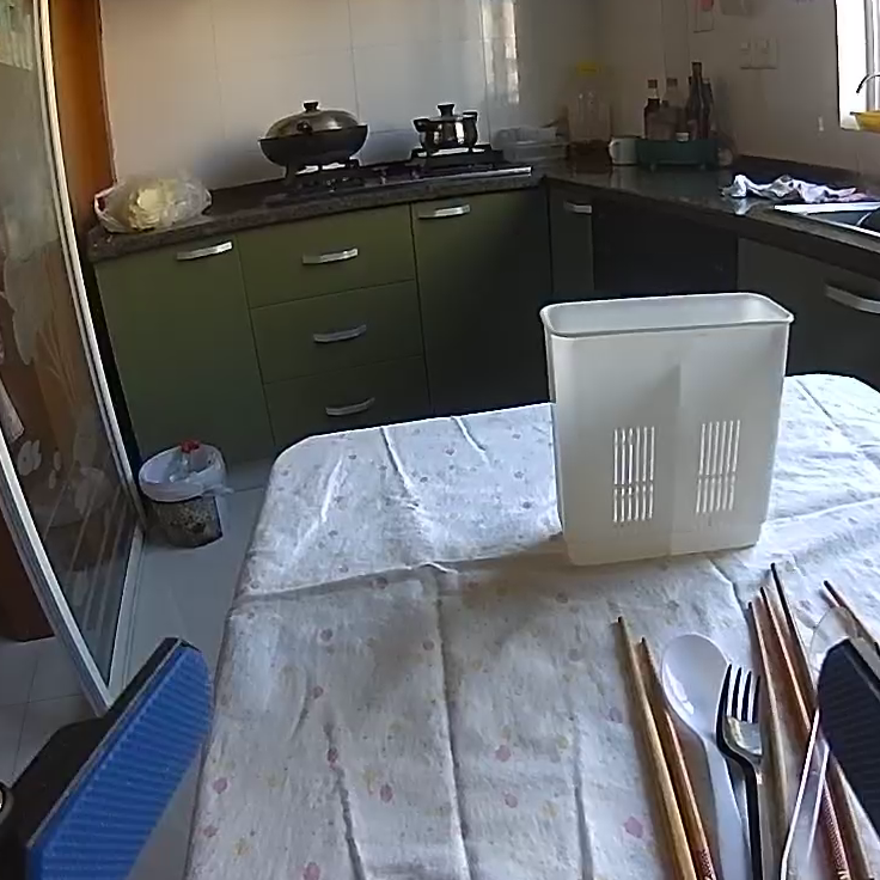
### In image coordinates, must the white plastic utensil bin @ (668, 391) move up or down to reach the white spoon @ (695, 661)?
Down.

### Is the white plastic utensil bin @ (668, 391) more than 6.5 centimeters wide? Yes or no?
Yes.

